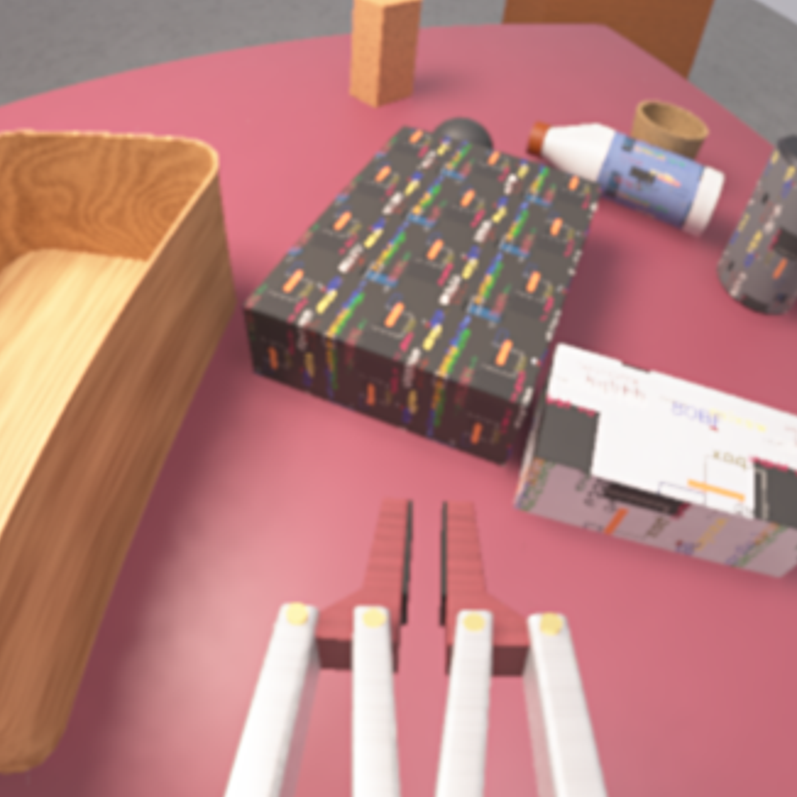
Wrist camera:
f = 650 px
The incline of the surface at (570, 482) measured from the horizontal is 90 deg.
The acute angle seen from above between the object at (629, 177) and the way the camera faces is 68 deg.
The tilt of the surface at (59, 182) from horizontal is 90 deg.
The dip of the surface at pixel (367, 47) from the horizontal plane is 89 deg.
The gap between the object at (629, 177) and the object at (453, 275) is 5.2 cm.
